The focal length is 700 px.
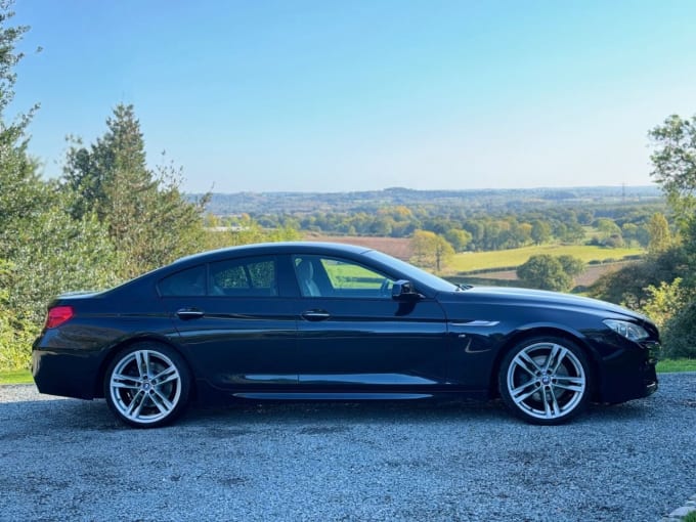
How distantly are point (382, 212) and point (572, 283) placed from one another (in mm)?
18817

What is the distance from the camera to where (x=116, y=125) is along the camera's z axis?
48156mm

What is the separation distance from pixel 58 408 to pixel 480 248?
212ft

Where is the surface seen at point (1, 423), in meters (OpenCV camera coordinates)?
(-3.01, 1.41, 6.05)

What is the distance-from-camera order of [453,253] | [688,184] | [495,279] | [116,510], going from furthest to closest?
[453,253], [495,279], [688,184], [116,510]

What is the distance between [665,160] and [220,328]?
125 ft

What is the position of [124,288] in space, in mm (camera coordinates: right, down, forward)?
(-1884, 228, 5879)

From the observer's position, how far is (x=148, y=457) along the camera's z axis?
488cm

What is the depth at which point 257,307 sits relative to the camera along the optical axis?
5.65 meters

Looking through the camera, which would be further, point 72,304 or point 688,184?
point 688,184

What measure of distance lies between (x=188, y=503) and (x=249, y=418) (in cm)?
191

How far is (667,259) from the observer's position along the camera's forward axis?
46875 millimetres

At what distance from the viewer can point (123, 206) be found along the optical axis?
128 ft

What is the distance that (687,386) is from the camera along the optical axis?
6.66 m

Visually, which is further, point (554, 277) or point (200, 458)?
point (554, 277)

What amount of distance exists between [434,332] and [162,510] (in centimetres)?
248

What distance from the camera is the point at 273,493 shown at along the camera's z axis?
4117 millimetres

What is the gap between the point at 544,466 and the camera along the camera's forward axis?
4.44m

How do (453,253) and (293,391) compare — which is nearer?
(293,391)

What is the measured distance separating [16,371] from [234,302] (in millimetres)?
11425

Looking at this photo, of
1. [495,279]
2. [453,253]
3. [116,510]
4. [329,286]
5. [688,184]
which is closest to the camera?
[116,510]

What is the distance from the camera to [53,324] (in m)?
5.87

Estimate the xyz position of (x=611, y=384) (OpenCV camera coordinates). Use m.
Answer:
(2.04, 0.96, 5.41)
